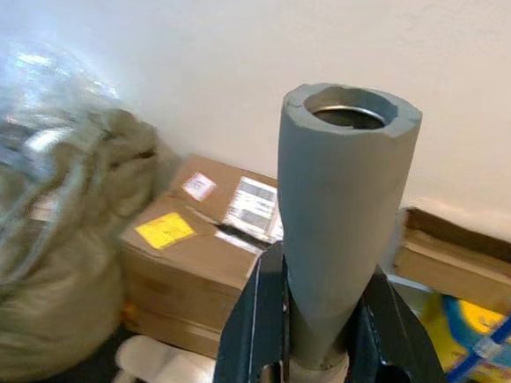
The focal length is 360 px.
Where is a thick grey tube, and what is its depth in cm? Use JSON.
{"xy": [345, 197], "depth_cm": 5.9}
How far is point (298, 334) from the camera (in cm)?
7.8
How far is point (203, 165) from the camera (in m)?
0.84
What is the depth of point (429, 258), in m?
0.70
